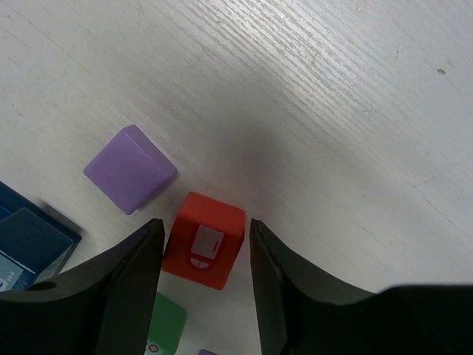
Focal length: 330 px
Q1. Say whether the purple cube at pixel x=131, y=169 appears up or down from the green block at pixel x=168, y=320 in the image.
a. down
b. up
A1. b

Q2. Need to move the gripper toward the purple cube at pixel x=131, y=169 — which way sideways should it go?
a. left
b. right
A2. a

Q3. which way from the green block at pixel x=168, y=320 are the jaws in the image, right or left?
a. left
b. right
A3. b

